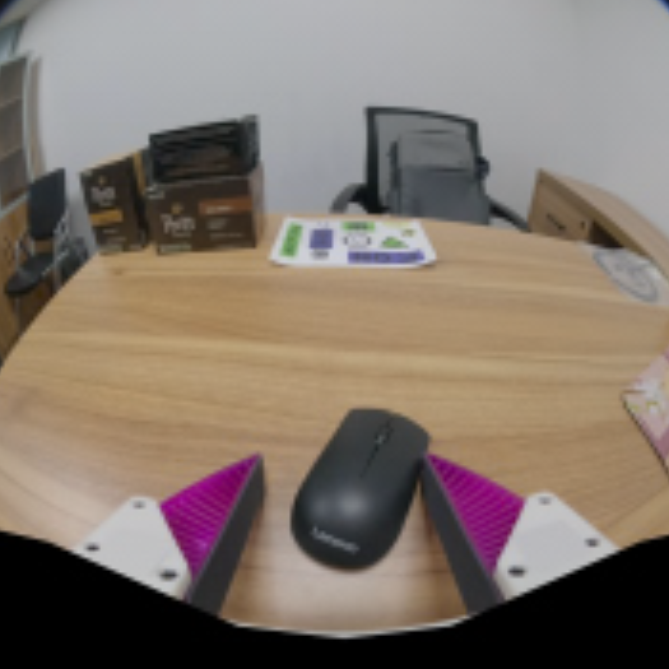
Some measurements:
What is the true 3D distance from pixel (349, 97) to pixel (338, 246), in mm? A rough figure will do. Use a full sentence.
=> distance from pixel (349, 97) to pixel (338, 246) is roughly 1230 millimetres
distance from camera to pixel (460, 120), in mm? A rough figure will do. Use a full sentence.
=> By my estimate, pixel (460, 120) is 970 millimetres from the camera.
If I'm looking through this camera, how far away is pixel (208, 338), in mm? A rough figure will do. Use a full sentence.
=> The distance from the camera to pixel (208, 338) is 286 millimetres.
